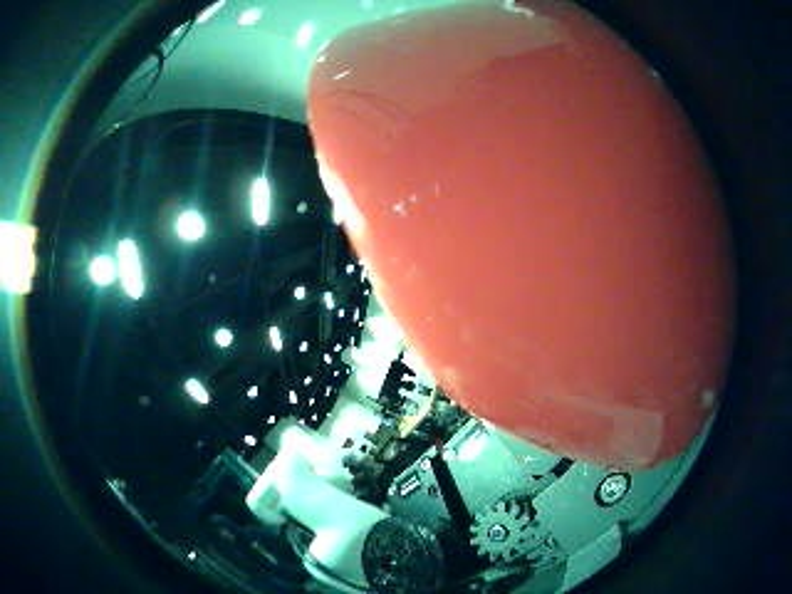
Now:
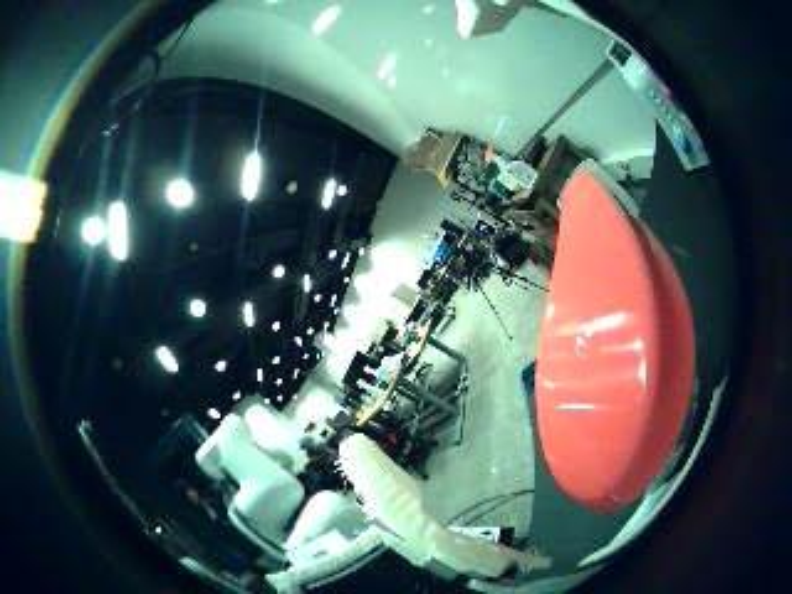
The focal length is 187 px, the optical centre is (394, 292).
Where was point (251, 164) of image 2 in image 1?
[259, 189]
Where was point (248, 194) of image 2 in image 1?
[260, 218]
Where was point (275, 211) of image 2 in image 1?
[289, 232]
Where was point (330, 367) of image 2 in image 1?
[361, 381]
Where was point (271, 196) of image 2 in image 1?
[283, 218]
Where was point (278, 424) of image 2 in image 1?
[316, 444]
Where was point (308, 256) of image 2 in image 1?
[326, 273]
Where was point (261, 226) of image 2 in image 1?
[277, 249]
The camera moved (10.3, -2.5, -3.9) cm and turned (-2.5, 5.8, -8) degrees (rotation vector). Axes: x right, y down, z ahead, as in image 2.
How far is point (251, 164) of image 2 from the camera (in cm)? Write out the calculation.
In image 1: (259, 189)
Lens distortion: too large to triangulate
Depth ~ 175.6 cm
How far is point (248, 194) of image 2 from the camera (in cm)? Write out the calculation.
In image 1: (260, 218)
Lens distortion: too large to triangulate
Depth ~ 197.3 cm
